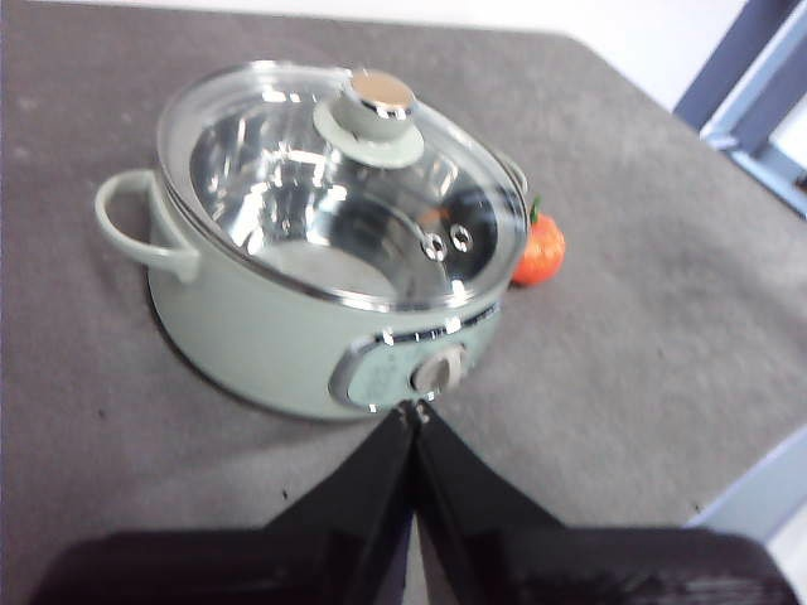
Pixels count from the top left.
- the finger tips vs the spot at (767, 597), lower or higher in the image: higher
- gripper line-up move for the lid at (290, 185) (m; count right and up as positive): -0.097, 0.000
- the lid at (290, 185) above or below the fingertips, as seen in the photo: above
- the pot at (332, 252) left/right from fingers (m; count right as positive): -0.070
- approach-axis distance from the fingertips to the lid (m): 0.342
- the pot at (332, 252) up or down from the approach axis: down
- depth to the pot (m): 0.498
